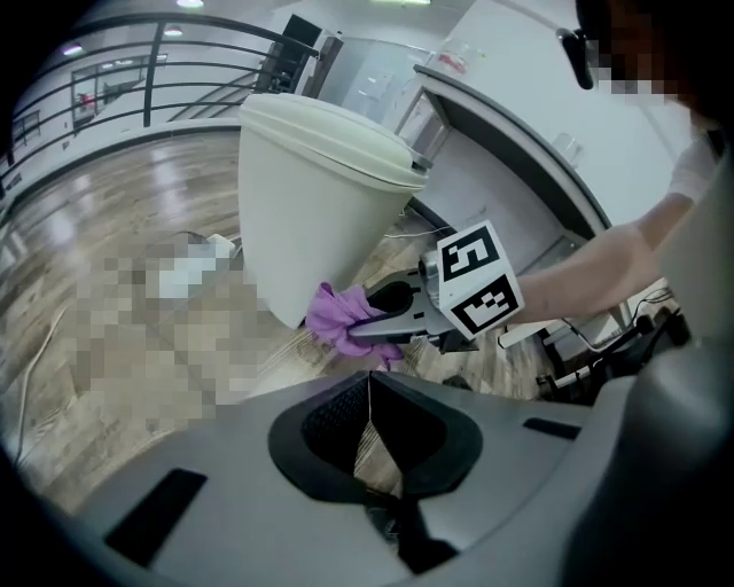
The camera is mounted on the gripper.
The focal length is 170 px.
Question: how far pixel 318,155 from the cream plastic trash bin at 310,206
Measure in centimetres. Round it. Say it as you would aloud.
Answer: six centimetres

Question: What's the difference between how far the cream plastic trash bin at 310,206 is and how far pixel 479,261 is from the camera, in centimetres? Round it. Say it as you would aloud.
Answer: six centimetres

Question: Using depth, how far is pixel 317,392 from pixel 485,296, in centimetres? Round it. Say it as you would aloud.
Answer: fourteen centimetres

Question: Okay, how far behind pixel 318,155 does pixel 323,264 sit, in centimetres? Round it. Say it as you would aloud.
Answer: eleven centimetres

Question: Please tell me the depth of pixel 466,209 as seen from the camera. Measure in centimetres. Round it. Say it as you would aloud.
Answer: one hundred nineteen centimetres

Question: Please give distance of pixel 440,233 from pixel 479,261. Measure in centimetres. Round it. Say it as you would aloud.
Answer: one hundred forty-two centimetres

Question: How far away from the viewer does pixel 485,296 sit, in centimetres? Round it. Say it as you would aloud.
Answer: twelve centimetres

